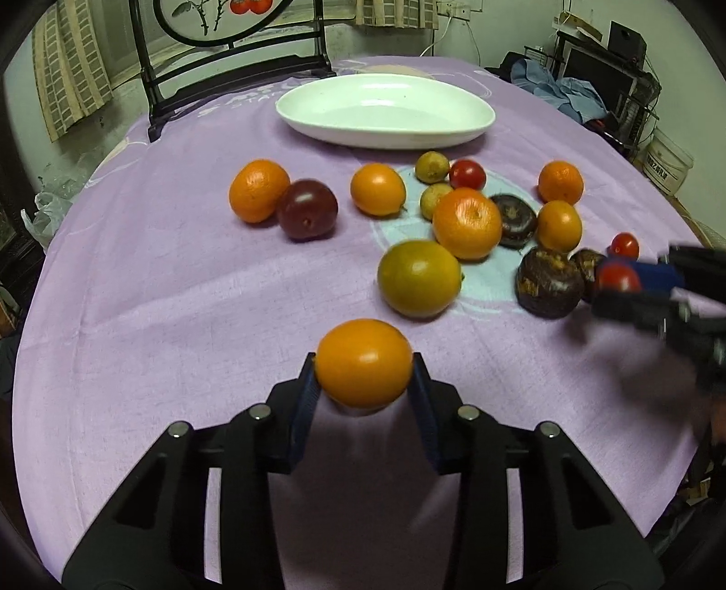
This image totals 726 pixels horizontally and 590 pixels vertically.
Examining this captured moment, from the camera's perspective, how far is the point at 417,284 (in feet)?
0.404

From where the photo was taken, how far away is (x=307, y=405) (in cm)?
9.0

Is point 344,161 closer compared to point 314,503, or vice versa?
point 314,503

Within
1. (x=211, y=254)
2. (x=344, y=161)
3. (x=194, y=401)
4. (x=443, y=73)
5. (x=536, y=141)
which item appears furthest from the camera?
(x=443, y=73)

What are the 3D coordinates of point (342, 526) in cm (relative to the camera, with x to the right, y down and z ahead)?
(-0.9, 9.7, 8.7)

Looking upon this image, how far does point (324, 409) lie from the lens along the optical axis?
11.8 cm

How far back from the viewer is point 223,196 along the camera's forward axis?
205 mm

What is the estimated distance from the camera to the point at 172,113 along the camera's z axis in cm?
37.9

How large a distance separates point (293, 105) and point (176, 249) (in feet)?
0.755

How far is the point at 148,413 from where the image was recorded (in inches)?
4.26

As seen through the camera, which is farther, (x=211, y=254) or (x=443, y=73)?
(x=443, y=73)

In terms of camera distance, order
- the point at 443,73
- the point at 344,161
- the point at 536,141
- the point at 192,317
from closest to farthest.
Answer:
1. the point at 192,317
2. the point at 344,161
3. the point at 536,141
4. the point at 443,73

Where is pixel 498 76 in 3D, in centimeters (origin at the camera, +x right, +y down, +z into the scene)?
(63.9, -102.0, 89.6)

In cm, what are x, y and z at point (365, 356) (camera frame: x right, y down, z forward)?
(0.1, 2.1, 9.6)

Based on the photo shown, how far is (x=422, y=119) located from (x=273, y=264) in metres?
0.256

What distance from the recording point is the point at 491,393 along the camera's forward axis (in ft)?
0.390

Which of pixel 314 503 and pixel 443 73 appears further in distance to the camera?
pixel 443 73

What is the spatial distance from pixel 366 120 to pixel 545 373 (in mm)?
302

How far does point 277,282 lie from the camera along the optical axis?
157mm

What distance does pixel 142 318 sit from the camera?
14.0cm

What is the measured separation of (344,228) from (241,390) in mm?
118

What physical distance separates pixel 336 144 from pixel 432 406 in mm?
251

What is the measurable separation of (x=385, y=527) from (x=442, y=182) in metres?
0.235
